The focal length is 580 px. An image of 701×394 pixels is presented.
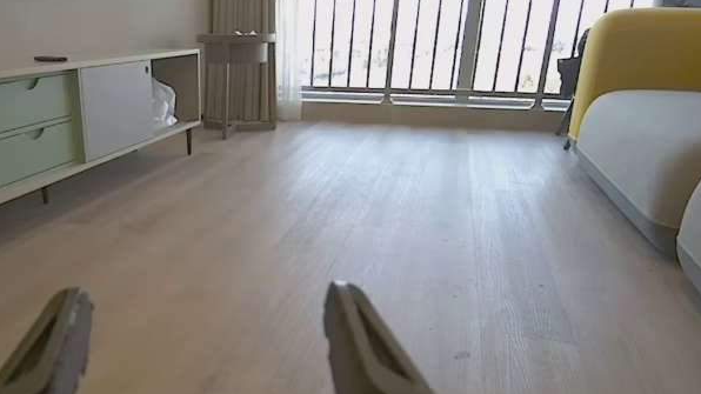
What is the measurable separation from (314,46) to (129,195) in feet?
6.71

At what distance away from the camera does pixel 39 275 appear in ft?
4.61

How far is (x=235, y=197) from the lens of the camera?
7.145 feet

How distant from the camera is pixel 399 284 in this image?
153.4 cm

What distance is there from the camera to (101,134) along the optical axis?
195.6 cm

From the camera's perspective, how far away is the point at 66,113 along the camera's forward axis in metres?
1.78

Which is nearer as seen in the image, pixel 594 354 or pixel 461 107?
pixel 594 354

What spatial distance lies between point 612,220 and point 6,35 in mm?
2147

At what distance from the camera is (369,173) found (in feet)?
8.42

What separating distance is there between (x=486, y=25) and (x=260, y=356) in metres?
3.00

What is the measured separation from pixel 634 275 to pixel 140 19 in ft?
7.69

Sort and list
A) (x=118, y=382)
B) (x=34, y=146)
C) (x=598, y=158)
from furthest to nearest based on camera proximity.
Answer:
1. (x=598, y=158)
2. (x=34, y=146)
3. (x=118, y=382)

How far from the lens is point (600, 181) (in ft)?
7.84

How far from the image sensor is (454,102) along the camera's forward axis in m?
3.79

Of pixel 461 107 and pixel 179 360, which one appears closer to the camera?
pixel 179 360

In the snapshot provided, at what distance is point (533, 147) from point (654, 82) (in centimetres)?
65.1

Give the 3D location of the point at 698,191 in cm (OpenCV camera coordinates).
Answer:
(77.7, -1.2, 155.8)

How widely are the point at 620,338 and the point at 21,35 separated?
206.2cm

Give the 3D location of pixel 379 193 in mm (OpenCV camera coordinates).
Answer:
(98, -11, 2289)

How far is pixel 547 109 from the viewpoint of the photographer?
11.841 feet

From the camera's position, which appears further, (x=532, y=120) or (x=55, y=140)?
(x=532, y=120)

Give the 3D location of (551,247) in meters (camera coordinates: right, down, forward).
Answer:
(0.549, 0.146, 1.839)

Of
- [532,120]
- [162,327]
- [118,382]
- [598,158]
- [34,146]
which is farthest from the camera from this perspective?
[532,120]
